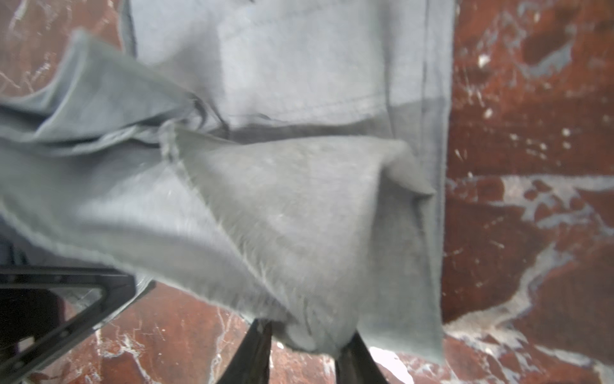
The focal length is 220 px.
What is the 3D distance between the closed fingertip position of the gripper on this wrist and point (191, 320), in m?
0.141

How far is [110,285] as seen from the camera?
118mm

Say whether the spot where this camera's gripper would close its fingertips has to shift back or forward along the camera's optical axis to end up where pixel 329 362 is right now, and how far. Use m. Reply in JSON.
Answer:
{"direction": "forward", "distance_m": 0.046}

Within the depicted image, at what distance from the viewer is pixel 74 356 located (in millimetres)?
270

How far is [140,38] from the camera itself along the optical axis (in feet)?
0.642

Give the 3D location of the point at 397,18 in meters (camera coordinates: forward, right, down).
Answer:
(0.115, 0.052, -0.087)

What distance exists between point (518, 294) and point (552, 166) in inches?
2.29

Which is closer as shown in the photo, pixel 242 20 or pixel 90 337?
pixel 242 20

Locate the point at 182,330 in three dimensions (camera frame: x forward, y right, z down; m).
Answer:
(0.193, -0.104, 0.114)

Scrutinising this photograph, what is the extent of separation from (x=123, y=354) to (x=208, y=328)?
133 mm

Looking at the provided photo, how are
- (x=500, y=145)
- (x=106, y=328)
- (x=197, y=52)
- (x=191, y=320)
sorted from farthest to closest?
(x=106, y=328) > (x=191, y=320) > (x=197, y=52) > (x=500, y=145)

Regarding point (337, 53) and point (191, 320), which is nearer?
point (337, 53)

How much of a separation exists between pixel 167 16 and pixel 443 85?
0.205 m

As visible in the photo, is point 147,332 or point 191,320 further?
point 147,332

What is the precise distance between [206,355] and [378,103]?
0.720 feet

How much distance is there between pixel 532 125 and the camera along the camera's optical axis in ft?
0.332

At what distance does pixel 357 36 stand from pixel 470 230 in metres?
0.110

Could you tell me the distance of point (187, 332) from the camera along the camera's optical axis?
19.0cm

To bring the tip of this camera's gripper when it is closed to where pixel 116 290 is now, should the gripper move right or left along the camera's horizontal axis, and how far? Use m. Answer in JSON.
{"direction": "left", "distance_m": 0.100}

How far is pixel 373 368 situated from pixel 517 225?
0.324 feet

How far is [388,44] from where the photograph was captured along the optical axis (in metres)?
0.115

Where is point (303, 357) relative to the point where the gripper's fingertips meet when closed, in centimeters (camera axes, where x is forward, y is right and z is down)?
(5.3, 0.4, 5.4)

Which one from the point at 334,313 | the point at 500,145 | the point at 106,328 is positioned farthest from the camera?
the point at 106,328

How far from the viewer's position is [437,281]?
0.380ft

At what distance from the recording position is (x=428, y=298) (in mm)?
117

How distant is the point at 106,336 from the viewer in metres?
0.241

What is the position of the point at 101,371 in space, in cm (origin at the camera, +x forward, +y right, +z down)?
(24.6, -22.5, 18.9)
